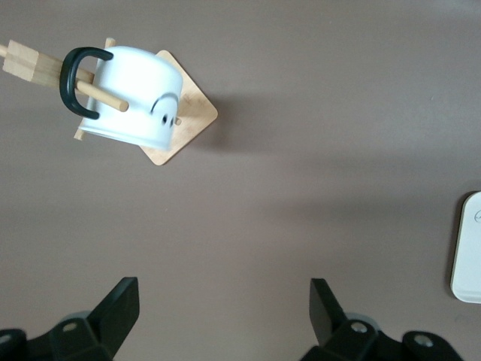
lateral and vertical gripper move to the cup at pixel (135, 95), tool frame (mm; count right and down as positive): [-92, -136]
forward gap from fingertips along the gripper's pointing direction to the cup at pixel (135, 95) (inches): 4.9
